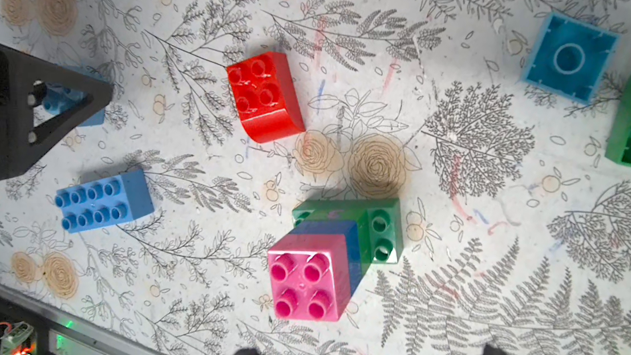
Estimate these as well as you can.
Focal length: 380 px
> Tell me the actual length of the light blue brick @ (101, 204). No need to be exact.
7 cm
> Say the depth of the light blue brick @ (101, 204). No need to be exact.
27 cm
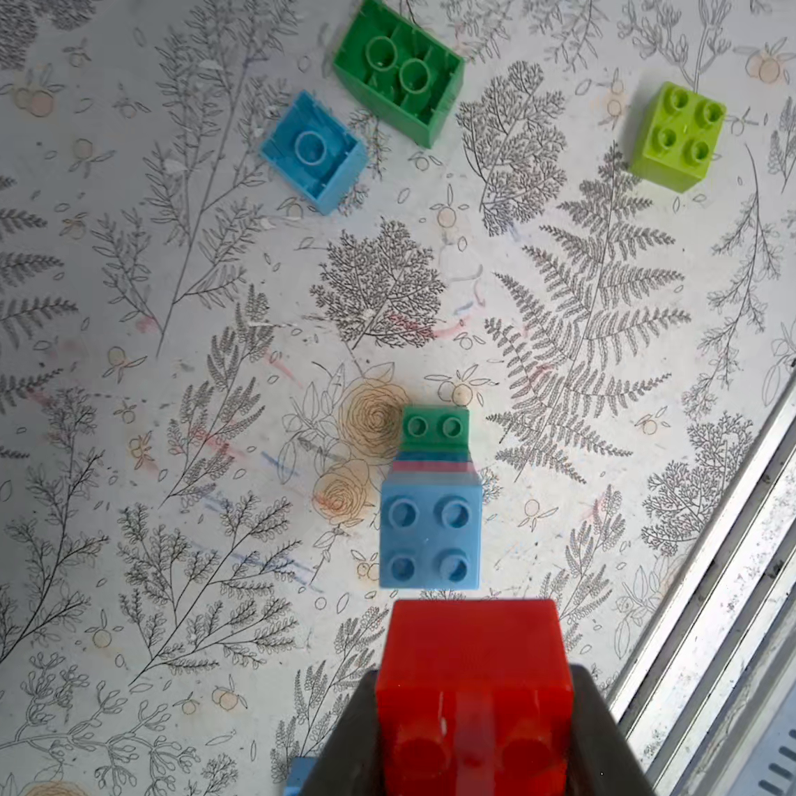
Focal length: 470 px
> Say the depth of the lime brick @ (685, 120). No need to be exact.
21 cm
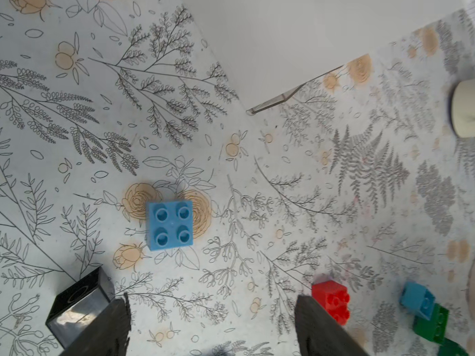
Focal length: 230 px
> Say the depth of the light blue square brick @ (417, 299). No need to be exact.
30 cm
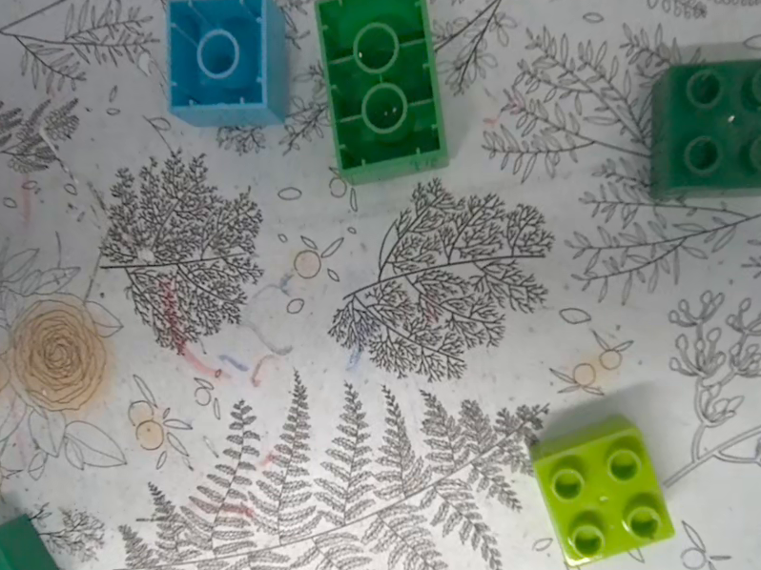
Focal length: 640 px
> Say the depth of the lime brick @ (602, 493). No need to be exact.
19 cm
